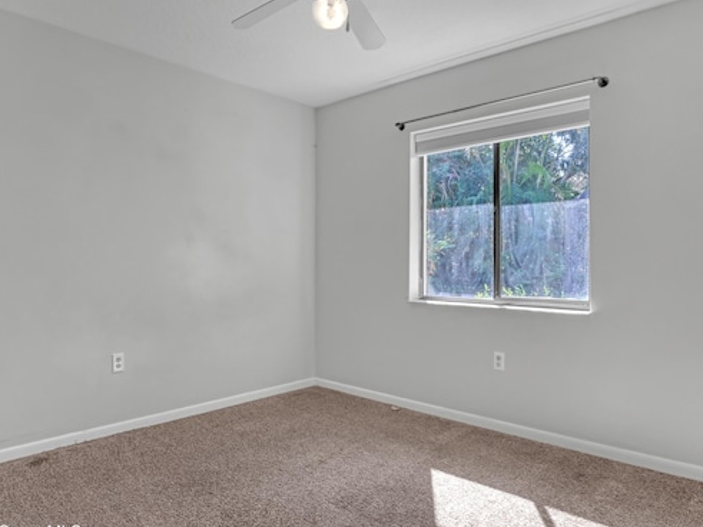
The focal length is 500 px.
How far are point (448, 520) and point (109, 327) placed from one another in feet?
7.18

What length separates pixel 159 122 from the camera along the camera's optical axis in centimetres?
324

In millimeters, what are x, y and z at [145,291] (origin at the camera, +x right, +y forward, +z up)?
(-1315, 3178, -177)

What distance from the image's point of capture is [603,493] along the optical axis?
2309mm

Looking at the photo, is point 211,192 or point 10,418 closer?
point 10,418

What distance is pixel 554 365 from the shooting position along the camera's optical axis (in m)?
2.93

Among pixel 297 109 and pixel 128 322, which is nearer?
pixel 128 322

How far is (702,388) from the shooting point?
8.04 ft

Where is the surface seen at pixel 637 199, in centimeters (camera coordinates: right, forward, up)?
(150, 264, 33)

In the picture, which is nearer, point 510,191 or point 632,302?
point 632,302

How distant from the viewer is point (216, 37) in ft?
9.48

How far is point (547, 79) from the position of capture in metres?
2.94

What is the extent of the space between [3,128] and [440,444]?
2939 mm

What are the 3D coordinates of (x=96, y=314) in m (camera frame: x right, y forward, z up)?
(-1.51, 2.96, -0.30)

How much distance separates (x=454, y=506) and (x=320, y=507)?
22.8 inches

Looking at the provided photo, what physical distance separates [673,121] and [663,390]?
1.36 meters

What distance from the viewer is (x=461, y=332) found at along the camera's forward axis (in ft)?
11.0

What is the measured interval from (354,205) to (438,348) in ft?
4.26

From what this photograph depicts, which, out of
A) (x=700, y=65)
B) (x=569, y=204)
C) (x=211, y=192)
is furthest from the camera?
(x=211, y=192)

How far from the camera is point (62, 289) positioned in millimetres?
2812

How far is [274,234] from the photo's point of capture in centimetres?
396

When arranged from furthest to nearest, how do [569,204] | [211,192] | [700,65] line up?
[211,192] → [569,204] → [700,65]

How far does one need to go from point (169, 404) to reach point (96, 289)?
0.90 metres
